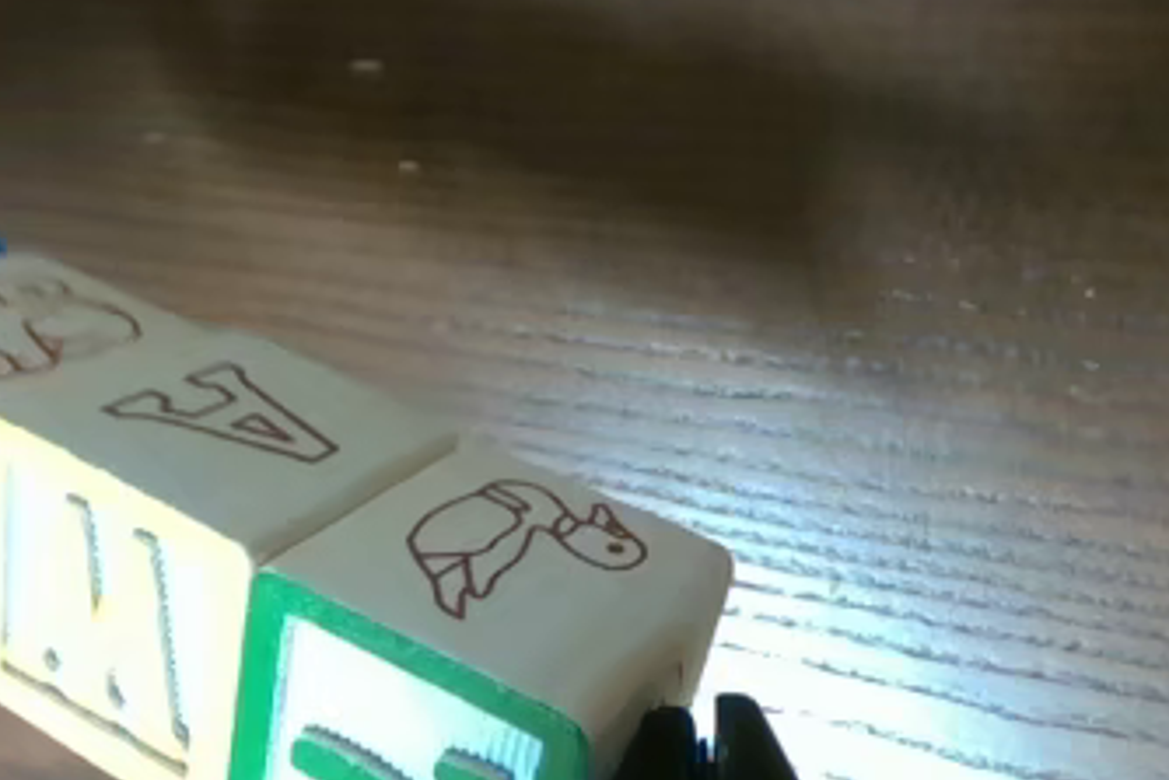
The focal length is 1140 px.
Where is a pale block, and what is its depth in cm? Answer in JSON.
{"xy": [155, 477], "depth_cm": 9.3}
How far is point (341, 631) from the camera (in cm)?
8.5
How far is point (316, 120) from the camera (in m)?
0.189
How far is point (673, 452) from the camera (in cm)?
17.8
